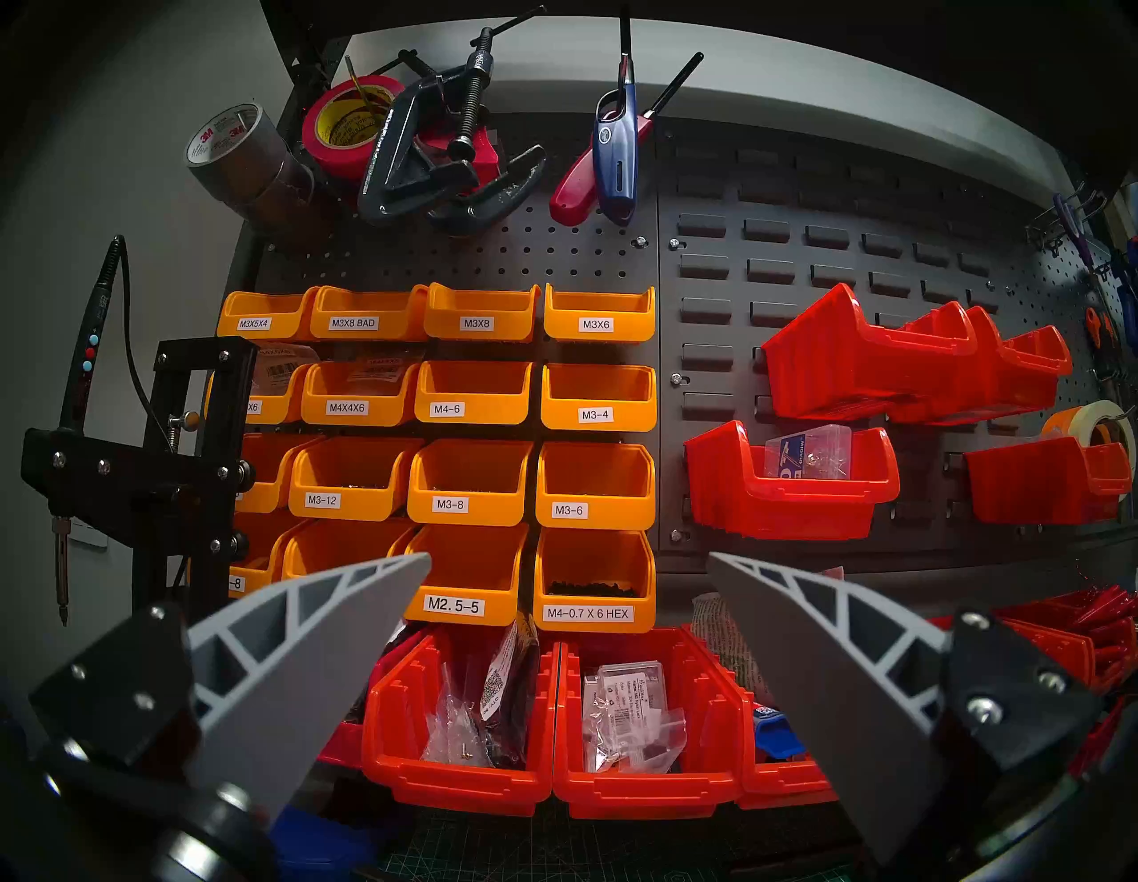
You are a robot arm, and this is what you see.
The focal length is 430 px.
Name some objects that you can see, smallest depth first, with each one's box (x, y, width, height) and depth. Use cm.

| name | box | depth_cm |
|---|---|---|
| red plastic bin | [362, 625, 197, 191] | 22.5 |
| red plastic bin | [317, 631, 108, 139] | 22.6 |
| red plastic bin | [553, 628, 192, 191] | 24.7 |
| clear plastic bag | [421, 663, 70, 104] | 25.1 |
| clear plastic bag | [617, 709, 70, 65] | 26.9 |
| red plastic bin | [685, 421, 214, 119] | 28.5 |
| clear plastic box | [764, 424, 88, 56] | 29.0 |
| silver duct tape roll | [185, 103, 106, 105] | 31.0 |
| red plastic bin | [762, 283, 215, 138] | 31.2 |
| black C-clamp | [358, 6, 188, 231] | 31.6 |
| blue lighter | [592, 5, 46, 222] | 34.0 |
| orange plastic bin | [228, 509, 80, 89] | 35.0 |
| orange plastic bin | [281, 518, 136, 61] | 35.4 |
| orange plastic bin | [235, 433, 88, 80] | 36.2 |
| clear plastic bag | [251, 343, 69, 53] | 38.1 |

